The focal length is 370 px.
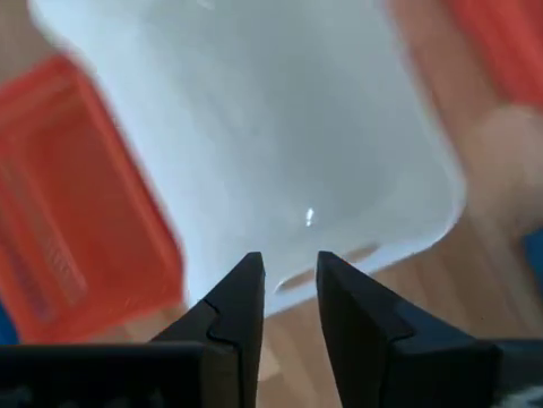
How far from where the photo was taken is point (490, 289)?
0.25 metres

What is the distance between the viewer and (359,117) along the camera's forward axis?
0.24 metres

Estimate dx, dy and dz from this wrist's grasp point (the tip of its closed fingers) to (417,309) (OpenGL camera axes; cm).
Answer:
(2.2, -0.1, 3.8)

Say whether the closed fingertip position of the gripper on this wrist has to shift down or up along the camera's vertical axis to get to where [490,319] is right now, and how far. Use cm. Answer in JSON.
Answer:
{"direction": "down", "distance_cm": 5.8}

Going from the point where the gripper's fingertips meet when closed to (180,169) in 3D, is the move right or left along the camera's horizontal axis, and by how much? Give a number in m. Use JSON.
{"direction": "left", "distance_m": 0.070}

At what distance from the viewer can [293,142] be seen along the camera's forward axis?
0.24m

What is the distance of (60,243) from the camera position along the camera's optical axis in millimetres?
269

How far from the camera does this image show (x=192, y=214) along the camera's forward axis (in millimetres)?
257

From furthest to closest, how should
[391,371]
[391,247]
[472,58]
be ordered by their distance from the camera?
[472,58] > [391,247] > [391,371]

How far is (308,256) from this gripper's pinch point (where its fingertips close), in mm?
147

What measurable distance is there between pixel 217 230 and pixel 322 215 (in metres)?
0.07

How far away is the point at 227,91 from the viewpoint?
0.24m

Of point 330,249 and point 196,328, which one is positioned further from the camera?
point 330,249

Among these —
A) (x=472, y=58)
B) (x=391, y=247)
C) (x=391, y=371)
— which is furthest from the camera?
(x=472, y=58)

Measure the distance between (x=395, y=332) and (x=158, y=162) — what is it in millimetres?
221

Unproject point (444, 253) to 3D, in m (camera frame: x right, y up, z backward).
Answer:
(0.114, -0.033, -0.246)

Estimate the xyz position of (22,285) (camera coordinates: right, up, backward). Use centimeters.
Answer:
(-16.3, -5.3, -23.0)

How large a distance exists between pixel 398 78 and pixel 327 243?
114mm

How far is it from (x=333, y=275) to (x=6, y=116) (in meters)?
0.23

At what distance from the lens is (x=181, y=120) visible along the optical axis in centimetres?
24.8

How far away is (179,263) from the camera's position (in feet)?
0.68

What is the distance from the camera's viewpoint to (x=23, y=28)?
0.815 feet

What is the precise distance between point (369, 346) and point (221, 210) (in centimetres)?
19.5

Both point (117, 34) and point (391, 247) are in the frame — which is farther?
point (117, 34)

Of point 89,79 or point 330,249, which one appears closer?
point 89,79

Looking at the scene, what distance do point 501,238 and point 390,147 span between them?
93 millimetres

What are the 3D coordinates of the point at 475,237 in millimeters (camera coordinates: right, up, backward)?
(133, -22, -243)
